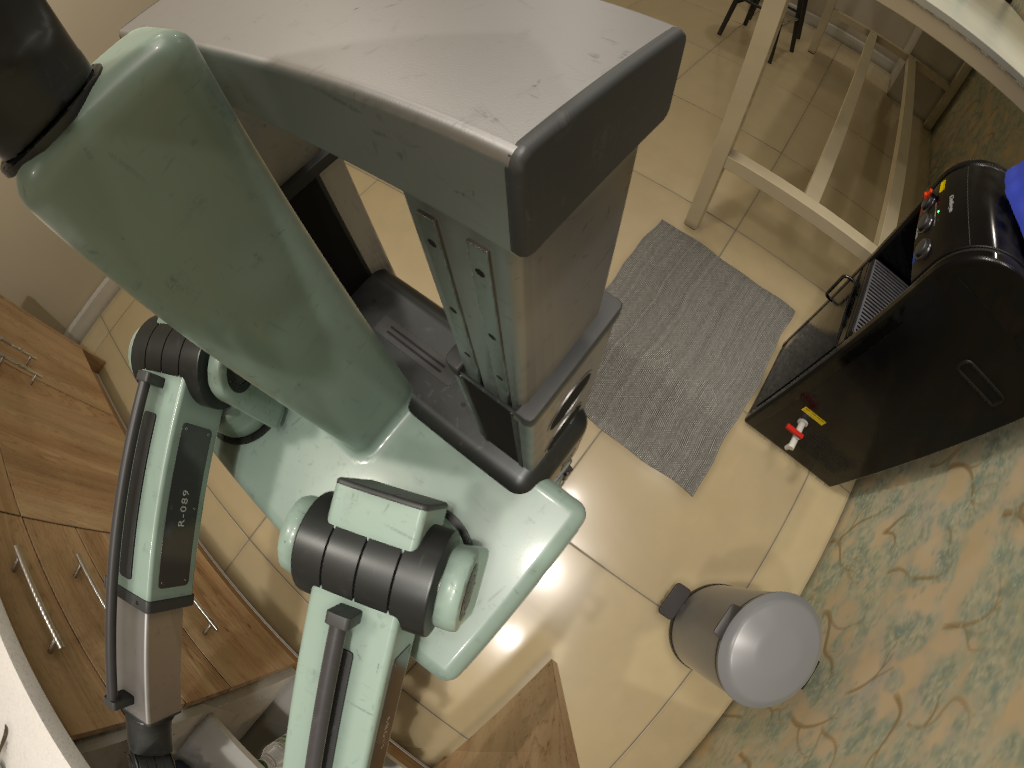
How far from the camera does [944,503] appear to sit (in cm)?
69.7

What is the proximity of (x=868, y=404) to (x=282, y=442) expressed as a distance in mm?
1094

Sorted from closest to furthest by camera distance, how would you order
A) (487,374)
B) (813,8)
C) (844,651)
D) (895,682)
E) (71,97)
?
(71,97)
(487,374)
(895,682)
(844,651)
(813,8)

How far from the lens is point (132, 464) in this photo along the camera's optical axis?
0.385 metres

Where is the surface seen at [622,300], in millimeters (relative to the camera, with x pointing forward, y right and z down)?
(1401, 340, -257)

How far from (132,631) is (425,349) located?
52.0 centimetres

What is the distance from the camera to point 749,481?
1.196m

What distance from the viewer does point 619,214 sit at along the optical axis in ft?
0.784

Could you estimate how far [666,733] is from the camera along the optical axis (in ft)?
3.173

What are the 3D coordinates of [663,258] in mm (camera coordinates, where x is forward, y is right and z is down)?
(1450, 498, -412)

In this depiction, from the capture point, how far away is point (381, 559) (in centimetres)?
34.8

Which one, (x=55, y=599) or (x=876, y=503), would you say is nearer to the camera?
(x=55, y=599)

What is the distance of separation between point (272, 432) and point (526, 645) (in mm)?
868

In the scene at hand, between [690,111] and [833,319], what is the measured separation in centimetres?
135.3

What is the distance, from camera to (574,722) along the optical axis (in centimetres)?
99.8

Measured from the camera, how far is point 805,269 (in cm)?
142.9

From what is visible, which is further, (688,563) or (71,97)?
(688,563)

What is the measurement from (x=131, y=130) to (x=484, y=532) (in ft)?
1.640

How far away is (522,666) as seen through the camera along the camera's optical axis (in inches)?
41.75

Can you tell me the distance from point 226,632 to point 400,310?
852 mm

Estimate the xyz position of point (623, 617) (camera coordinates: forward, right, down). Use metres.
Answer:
(1.093, 0.290, 0.607)

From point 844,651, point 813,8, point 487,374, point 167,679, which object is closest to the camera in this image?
point 487,374

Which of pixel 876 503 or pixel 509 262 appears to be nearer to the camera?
pixel 509 262
